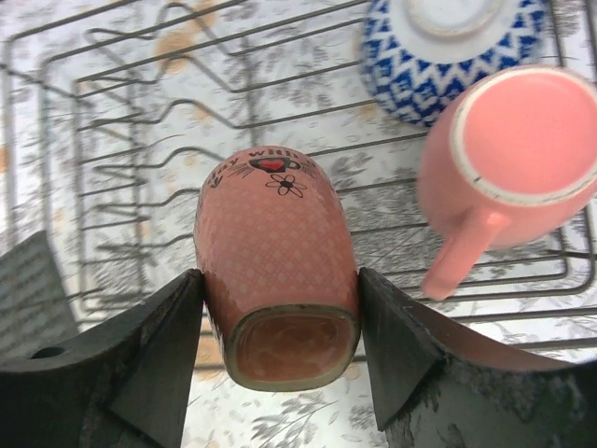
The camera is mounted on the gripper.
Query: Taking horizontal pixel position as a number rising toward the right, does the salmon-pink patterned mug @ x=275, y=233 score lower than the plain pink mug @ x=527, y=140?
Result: yes
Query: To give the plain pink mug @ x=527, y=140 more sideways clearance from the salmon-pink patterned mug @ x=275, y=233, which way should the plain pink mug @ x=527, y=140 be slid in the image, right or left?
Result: right
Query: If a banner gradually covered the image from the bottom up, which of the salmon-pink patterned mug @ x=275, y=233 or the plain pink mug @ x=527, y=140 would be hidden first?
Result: the salmon-pink patterned mug
